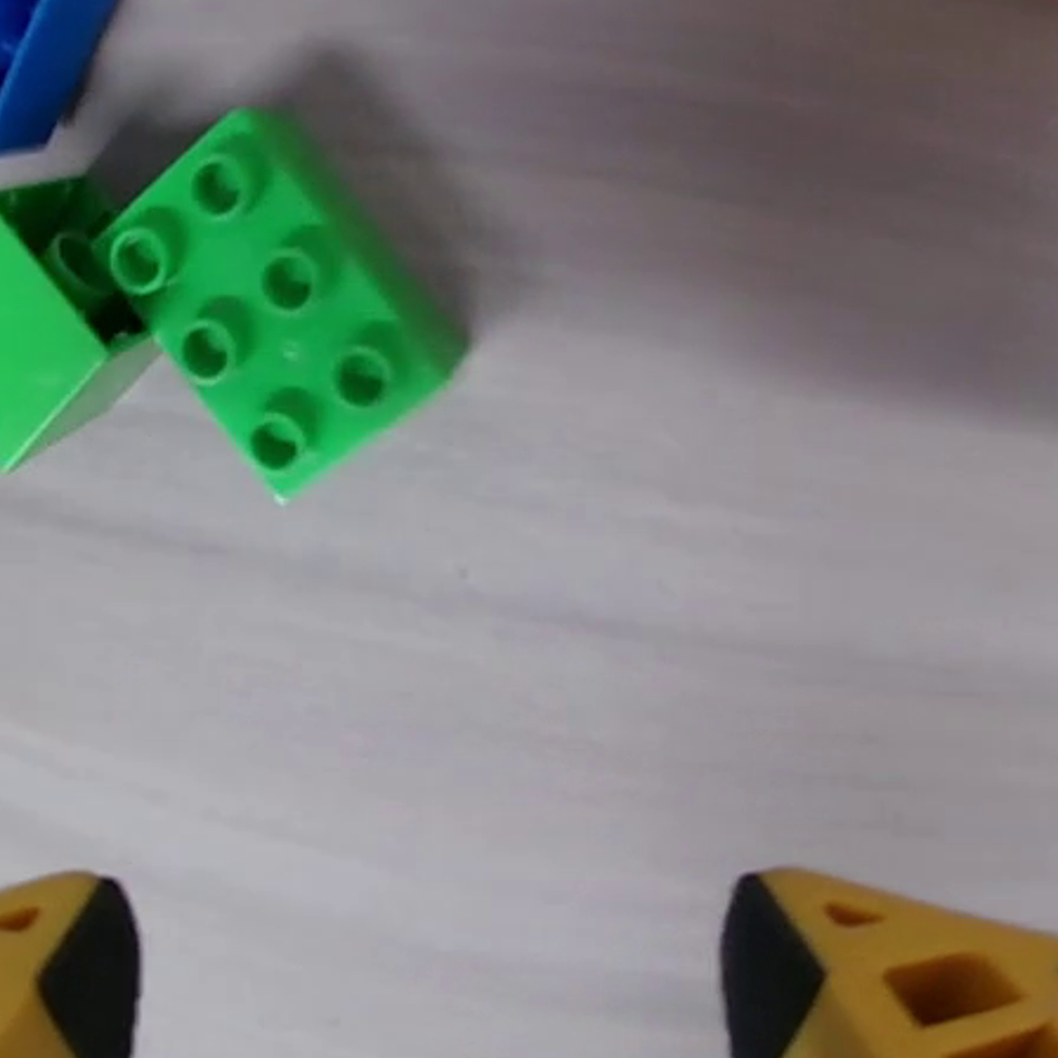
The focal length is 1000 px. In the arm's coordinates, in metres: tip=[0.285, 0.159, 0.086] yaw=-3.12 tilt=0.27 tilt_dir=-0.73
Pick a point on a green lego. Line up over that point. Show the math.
Green lego: at (218, 310)
Going straight down, the gripper lands at: (554, 614)
Gap right in the picture: about -0.044 m
Gap up in the picture: about 0.053 m
Picture right, in the arm's axes = (cos(yaw), sin(yaw)) = (cos(-3.12), sin(-3.12)) = (-1.000, -0.022)
Picture up, in the arm's axes = (-sin(yaw), cos(yaw)) = (0.022, -1.000)
Move = gap right * picture right + gap up * picture up = -0.044 * (-1.000, -0.022) + 0.053 * (0.022, -1.000) = (0.045, -0.052) m
Goal = tip + move = (0.285, 0.159) + (0.045, -0.052) = (0.330, 0.107) m
Length of the move = sqrt(0.045^2 + (-0.052)^2) = 0.069 m
Lined up before moving (within 0.02 m)? 0.069 >= 0.02, so no
